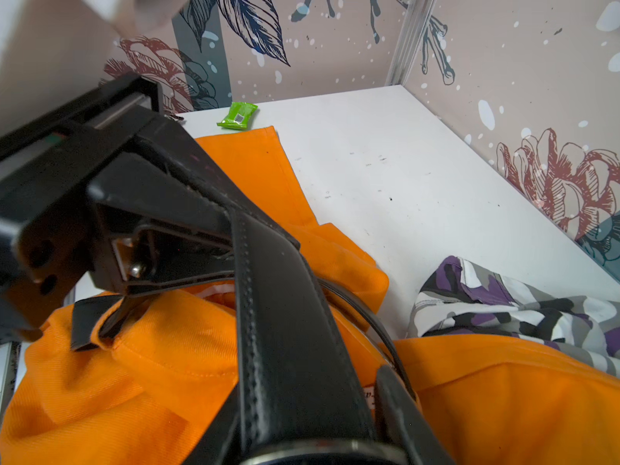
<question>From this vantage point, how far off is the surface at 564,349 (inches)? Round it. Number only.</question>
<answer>9</answer>
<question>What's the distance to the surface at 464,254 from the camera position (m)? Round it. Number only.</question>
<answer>0.39</answer>
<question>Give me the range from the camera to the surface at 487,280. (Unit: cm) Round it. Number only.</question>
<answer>35</answer>
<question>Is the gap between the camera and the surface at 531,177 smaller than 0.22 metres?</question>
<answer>no</answer>
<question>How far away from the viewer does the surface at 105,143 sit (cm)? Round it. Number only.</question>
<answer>9</answer>
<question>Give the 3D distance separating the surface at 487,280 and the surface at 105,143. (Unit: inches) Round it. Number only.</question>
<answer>16</answer>
